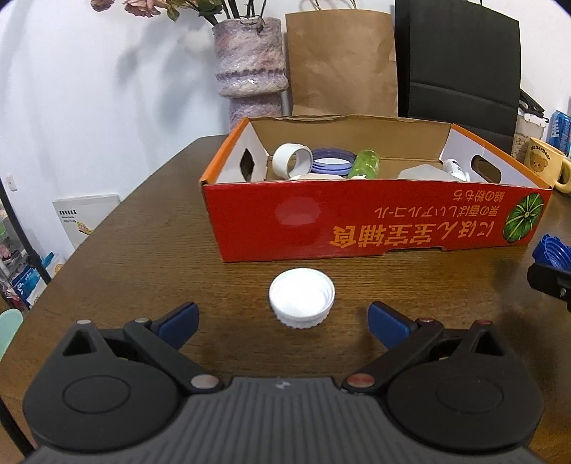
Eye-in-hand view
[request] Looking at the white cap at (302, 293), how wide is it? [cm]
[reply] 4.0 cm
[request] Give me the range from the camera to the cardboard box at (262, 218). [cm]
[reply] 18.4 cm
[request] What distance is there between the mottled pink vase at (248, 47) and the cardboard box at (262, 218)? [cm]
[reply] 35.1 cm
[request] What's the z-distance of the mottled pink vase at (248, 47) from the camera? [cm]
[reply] 35.7 cm
